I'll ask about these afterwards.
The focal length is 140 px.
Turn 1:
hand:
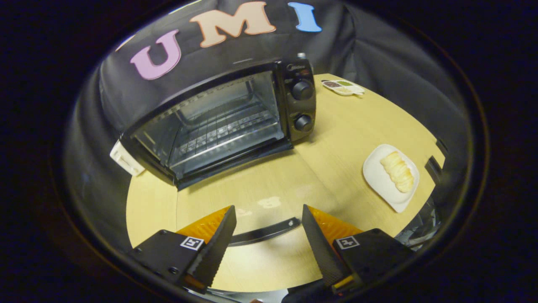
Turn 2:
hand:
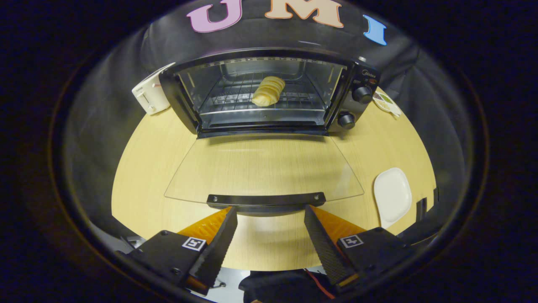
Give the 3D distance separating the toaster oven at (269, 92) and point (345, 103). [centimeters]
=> 13.2cm
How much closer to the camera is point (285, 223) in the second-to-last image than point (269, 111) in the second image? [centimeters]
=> 7.5cm
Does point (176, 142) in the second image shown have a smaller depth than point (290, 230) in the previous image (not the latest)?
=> No
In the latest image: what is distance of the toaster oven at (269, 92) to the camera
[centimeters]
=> 21.3cm
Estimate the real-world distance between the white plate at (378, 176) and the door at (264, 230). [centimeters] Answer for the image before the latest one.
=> 23.3cm
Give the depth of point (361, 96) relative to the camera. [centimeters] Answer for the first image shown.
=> 42.1cm
